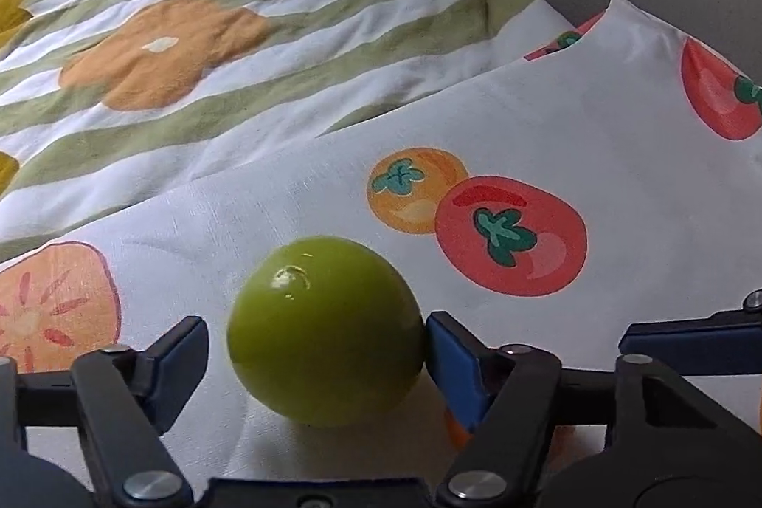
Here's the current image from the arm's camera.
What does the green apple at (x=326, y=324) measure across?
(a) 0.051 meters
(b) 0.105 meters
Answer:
a
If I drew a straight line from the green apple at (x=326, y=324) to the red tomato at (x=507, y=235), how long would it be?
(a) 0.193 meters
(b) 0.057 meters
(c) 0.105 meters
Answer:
c
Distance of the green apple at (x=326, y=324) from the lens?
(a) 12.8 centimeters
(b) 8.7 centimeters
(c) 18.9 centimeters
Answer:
a
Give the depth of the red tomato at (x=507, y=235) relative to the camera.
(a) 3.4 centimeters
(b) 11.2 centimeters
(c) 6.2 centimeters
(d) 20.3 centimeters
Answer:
d
